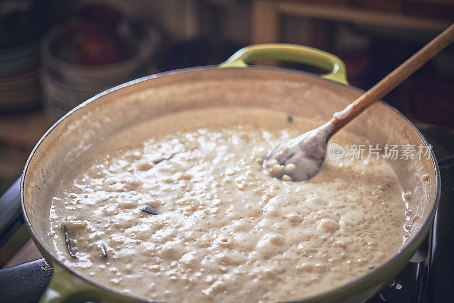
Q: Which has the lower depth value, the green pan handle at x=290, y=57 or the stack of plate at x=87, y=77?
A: green pan handle
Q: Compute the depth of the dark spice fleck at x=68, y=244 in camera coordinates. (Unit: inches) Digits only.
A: 21.3
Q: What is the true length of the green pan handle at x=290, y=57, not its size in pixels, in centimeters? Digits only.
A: 10.3
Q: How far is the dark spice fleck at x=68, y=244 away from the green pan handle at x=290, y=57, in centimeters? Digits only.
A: 26.5
